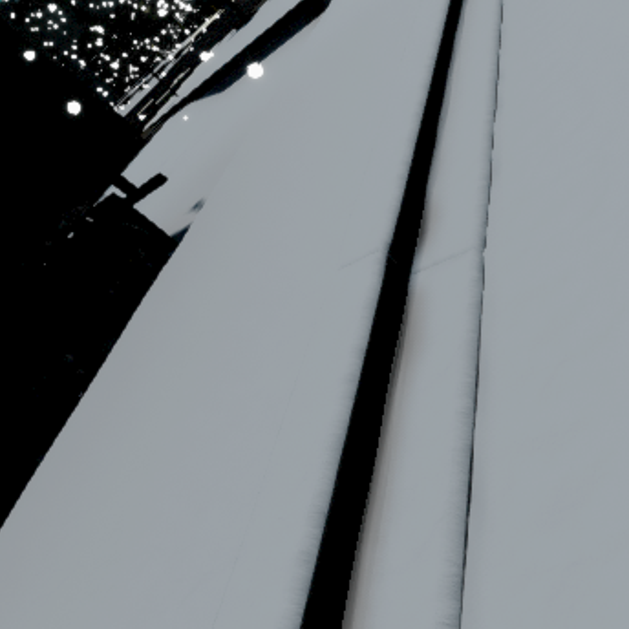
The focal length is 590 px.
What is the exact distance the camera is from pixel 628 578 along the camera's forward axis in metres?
1.49

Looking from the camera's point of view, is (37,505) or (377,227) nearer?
(377,227)

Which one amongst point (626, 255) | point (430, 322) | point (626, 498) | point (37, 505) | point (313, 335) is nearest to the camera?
point (626, 498)

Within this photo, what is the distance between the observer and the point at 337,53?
6.16 metres

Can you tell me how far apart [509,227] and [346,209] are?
1090 millimetres

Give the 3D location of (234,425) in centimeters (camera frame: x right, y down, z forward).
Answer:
(-32, 46, 284)

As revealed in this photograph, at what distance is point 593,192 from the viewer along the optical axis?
233 centimetres

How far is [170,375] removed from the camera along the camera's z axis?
3759mm

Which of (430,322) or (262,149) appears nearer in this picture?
(430,322)

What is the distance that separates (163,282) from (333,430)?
326 cm

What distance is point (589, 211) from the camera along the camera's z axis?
7.51 ft

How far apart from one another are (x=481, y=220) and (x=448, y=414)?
1.05 m

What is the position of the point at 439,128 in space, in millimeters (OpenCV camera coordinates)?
(811, -1209, 3587)

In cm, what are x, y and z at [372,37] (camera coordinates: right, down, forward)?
(57, -283, 558)

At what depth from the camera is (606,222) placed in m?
2.18

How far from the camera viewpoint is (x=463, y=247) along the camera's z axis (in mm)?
2686

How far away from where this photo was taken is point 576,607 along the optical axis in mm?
1547

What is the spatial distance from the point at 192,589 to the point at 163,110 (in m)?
15.5

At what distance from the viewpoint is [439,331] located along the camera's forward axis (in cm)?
246

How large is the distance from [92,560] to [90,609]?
0.29 m

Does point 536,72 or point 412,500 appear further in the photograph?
point 536,72

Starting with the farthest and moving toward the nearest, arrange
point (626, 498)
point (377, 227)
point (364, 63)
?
point (364, 63) → point (377, 227) → point (626, 498)

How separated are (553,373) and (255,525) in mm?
1150
